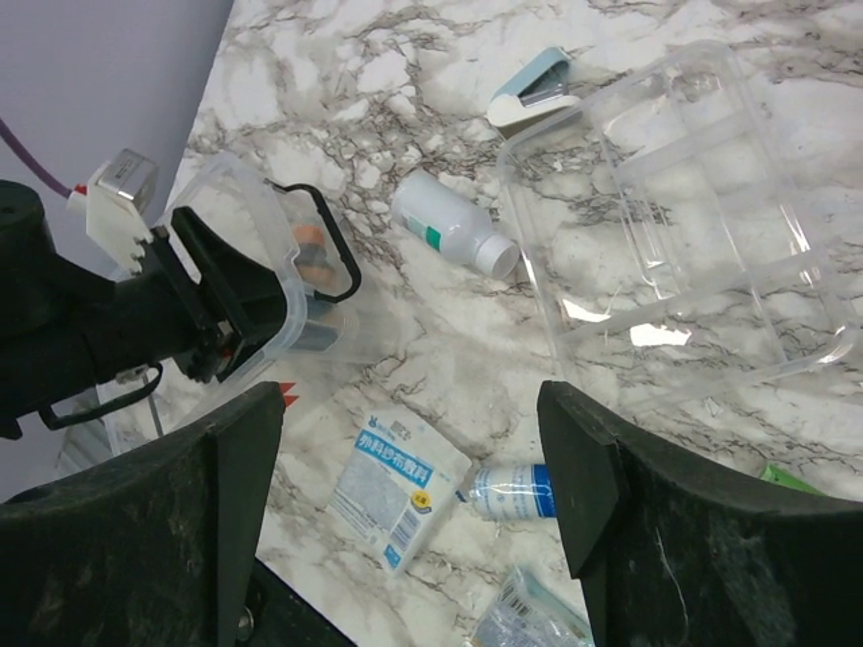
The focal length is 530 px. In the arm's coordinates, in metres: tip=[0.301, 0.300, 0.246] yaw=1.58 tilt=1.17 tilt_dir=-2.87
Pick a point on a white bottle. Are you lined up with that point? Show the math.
White bottle: at (448, 221)
Spot straight below the gripper: (602, 417)
Gap right in the image ≈ -0.083 m
Gap up in the image ≈ 0.135 m
Image right, in the arm's axes = (cos(yaw), sin(yaw)) = (cos(1.58), sin(1.58)) = (-0.009, 1.000)
Image up, in the arm's axes = (-sin(yaw), cos(yaw)) = (-1.000, -0.009)
Move = gap right × image right + gap up × image up = -0.083 × (-0.009, 1.000) + 0.135 × (-1.000, -0.009) = (-0.134, -0.084) m
Target = tip + move = (0.301, 0.300) + (-0.134, -0.084) = (0.167, 0.216) m
Length of the move = √((-0.134)² + (-0.084)²) = 0.158 m
Lined up (within 0.02 m)? 0.158 ≥ 0.02, so no
